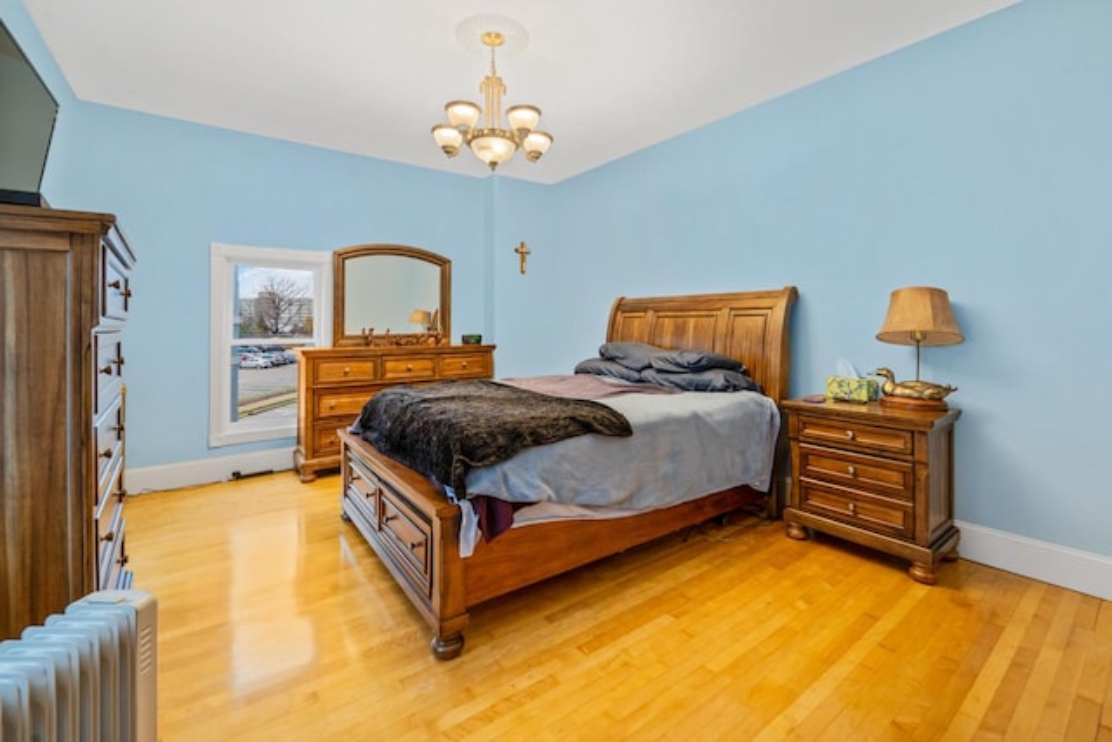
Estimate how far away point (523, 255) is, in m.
5.12
